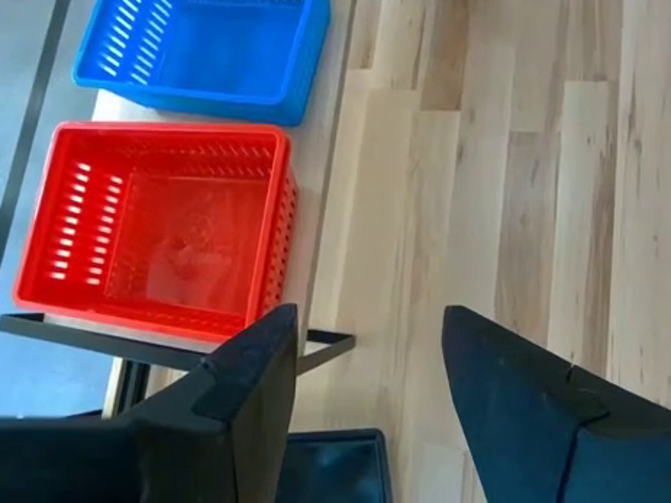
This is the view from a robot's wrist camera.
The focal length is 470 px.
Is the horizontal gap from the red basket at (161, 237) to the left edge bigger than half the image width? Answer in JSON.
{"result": "no"}
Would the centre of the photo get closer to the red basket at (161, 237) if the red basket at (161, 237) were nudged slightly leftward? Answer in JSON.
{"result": "no"}
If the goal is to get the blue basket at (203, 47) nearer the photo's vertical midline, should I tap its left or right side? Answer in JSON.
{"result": "left"}
